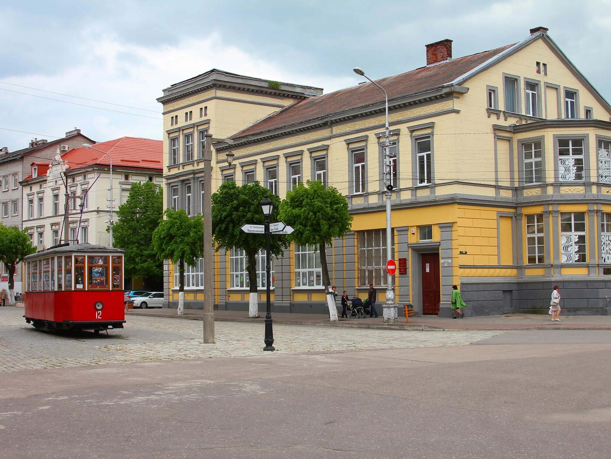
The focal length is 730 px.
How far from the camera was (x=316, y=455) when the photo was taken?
7216 mm

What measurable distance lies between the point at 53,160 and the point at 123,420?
63.1m

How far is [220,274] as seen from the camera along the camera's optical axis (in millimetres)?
44909

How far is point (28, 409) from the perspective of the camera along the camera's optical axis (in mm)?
10018

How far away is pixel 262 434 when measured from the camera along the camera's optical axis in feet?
26.8

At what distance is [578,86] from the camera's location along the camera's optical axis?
36.6 m

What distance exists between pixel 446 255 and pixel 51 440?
24.7 m

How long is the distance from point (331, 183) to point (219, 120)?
1131 cm

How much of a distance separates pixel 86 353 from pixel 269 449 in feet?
40.2

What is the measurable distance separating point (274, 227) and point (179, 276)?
29813 millimetres

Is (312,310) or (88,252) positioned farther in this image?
(312,310)

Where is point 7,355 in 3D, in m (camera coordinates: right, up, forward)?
(-7.50, -3.18, 18.27)

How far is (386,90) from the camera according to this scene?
37180 mm

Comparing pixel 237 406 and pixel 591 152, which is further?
pixel 591 152

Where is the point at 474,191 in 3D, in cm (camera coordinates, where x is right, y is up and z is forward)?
(726, 164, 3132)

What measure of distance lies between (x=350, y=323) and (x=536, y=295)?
849cm

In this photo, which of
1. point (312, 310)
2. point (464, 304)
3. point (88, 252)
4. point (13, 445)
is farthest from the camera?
point (312, 310)

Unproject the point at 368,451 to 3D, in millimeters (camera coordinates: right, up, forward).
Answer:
(645, -2249, 7394)

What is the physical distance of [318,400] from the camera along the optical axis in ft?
34.0

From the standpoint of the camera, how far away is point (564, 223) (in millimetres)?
31343

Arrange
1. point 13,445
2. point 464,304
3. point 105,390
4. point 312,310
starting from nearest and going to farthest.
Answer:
point 13,445 → point 105,390 → point 464,304 → point 312,310

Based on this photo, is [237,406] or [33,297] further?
[33,297]

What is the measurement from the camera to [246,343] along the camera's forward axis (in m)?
21.2
